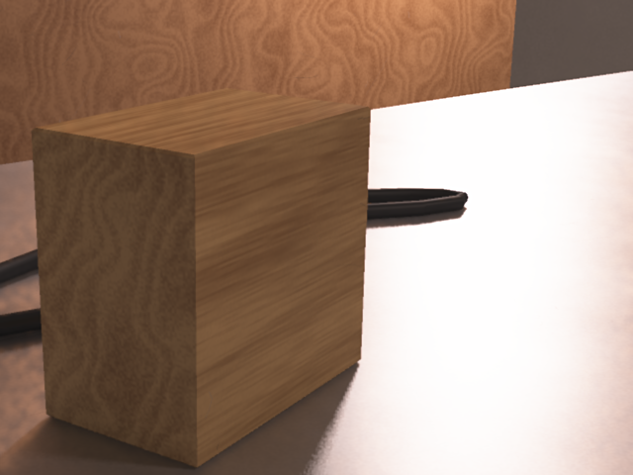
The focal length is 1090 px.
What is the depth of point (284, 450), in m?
0.212
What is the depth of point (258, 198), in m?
0.206
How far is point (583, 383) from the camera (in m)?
0.246
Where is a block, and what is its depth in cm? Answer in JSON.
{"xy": [199, 263], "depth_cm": 19.3}
